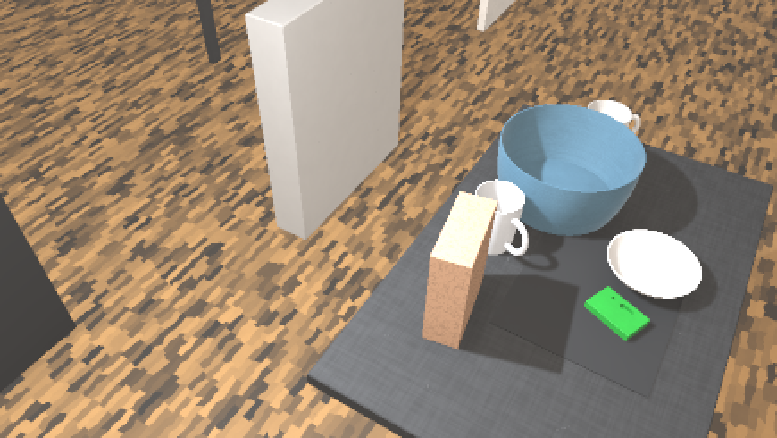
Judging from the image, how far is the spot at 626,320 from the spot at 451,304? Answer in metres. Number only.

0.29

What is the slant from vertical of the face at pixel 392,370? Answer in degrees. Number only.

90

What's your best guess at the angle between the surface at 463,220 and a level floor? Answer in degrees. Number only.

0

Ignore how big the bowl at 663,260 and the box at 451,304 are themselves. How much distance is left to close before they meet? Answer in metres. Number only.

0.20

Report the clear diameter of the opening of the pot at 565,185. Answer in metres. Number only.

0.24

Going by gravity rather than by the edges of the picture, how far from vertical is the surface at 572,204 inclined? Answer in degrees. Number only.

4

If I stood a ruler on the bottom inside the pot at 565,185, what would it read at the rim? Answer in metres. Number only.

0.11

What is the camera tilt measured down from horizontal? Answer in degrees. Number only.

44

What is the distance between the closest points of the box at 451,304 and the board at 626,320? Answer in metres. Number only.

0.16

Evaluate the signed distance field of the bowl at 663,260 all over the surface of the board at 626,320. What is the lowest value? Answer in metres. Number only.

0.02

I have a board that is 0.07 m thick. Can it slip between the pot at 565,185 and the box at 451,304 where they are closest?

yes

